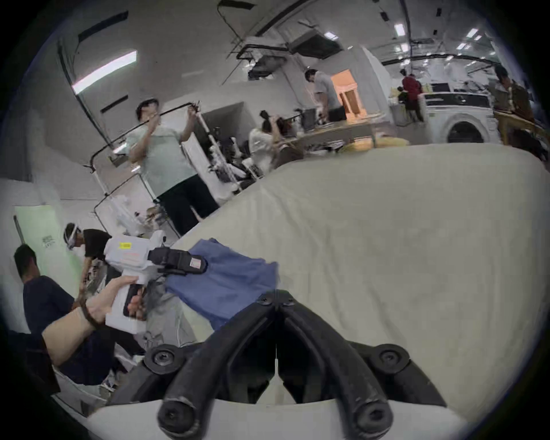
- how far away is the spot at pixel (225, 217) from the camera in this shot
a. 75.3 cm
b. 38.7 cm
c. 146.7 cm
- a.
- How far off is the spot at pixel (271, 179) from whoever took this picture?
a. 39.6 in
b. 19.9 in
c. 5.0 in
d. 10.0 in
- a.
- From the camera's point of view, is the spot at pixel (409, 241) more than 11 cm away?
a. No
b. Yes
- b.
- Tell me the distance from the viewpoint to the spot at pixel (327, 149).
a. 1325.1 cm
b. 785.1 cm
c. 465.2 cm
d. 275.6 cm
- d.
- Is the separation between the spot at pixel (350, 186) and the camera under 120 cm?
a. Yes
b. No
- a.
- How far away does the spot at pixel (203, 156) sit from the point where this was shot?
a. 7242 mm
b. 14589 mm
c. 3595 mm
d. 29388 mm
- c.
